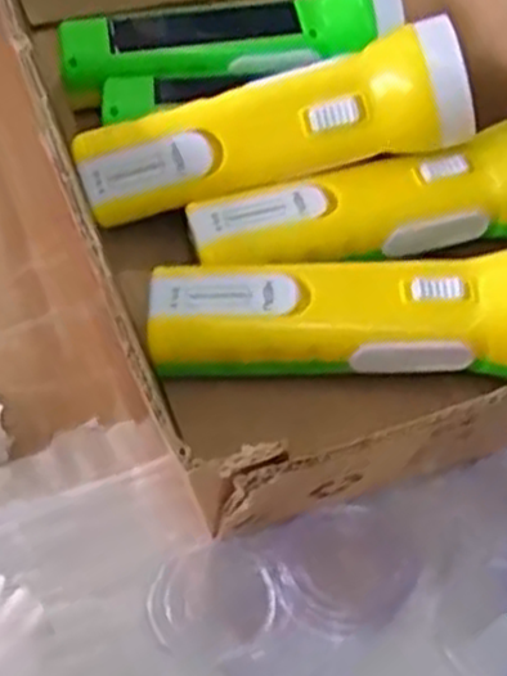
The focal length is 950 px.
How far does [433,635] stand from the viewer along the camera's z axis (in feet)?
1.070

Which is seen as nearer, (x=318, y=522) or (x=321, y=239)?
(x=318, y=522)

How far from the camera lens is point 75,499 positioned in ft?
1.162

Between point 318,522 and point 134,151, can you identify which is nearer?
point 318,522

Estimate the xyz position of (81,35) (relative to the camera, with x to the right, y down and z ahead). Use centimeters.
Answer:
(-7.9, -14.0, 44.4)

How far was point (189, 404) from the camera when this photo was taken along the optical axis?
1.236 feet

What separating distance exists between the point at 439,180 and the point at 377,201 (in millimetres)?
27

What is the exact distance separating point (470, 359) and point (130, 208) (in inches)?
6.09

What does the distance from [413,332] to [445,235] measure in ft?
0.230

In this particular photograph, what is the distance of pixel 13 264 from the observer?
16.35 inches

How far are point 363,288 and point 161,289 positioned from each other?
3.04 inches

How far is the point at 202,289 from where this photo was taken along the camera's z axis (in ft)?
1.192

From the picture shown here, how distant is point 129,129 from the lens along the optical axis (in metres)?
0.396

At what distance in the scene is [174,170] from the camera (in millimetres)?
398

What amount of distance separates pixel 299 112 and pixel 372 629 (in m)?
0.203

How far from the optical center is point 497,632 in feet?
1.066

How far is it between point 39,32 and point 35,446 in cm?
24.3

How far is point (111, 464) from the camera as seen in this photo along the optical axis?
0.364 m

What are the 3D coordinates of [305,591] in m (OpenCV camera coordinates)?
(0.018, 0.090, 0.335)

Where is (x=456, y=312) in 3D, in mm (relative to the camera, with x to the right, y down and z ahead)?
(76, -9, 354)
